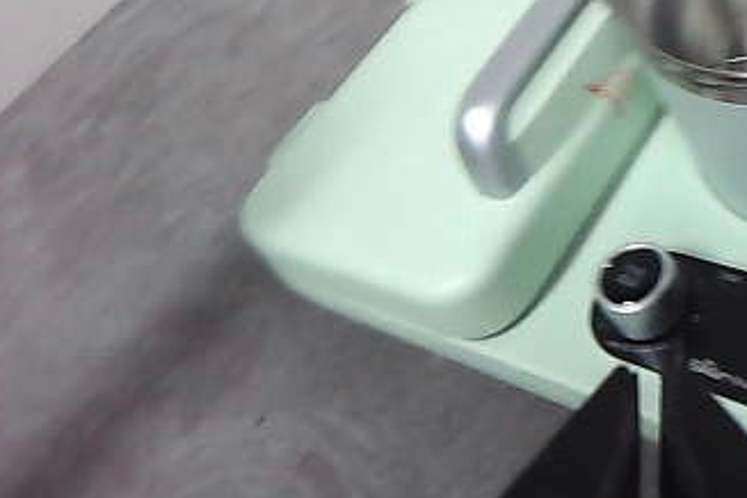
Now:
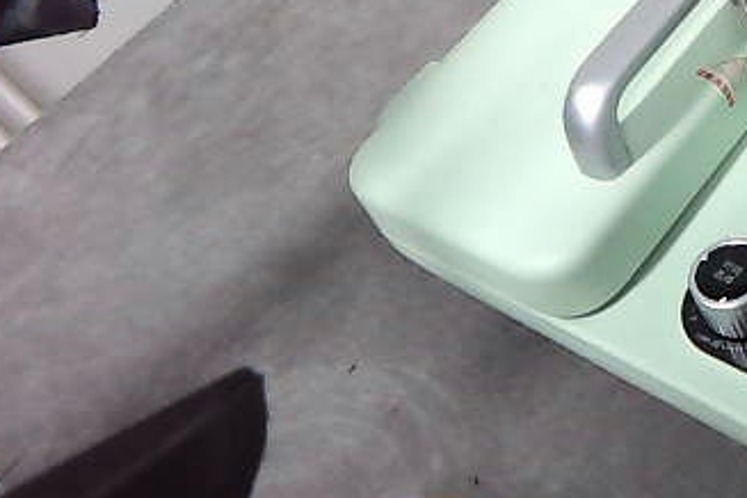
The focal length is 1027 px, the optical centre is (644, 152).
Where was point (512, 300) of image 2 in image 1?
[421, 328]
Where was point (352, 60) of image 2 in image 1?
[238, 112]
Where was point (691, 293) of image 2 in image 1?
[597, 301]
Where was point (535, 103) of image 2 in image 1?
[426, 133]
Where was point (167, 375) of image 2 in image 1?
[66, 451]
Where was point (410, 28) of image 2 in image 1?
[295, 75]
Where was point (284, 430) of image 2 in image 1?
[194, 489]
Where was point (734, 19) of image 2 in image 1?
[616, 33]
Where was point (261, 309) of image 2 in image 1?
[161, 372]
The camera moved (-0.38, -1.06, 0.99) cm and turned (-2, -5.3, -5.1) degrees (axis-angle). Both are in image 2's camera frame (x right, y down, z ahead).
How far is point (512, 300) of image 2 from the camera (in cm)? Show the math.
Match in image 1: (421, 328)
Lens distortion: small
Corrected for the turn = (421, 328) rotated by (2, 5.3, 5.1) degrees = (507, 273)
Shift in y = 273 − 300 = -27 px
Pixels from centre = 273 − 152 = 121 px
Depth = (focal length × move down − pixels from centre × move ahead) / shift = (1027 × (-1.06) − 121 × 0.99) / (-27) = (-1088.62 − 119.79) / (-27) = -1208.41 / (-27) = 44.8 cm
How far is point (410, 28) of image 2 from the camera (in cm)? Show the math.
Match in image 1: (295, 75)
Lens distortion: small
Corrected for the turn = (295, 75) rotated by (2, 5.3, 5.1) degrees = (406, 15)
Shift in y = 15 − 28 = -13 px
Pixels from centre = 15 − 152 = -137 px
Depth = (focal length × move down − pixels from centre × move ahead) / shift = (1027 × (-1.06) − (-137) × 0.99) / (-13) = (-1088.62 − (-135.63)) / (-13) = -952.99 / (-13) = 73.3 cm
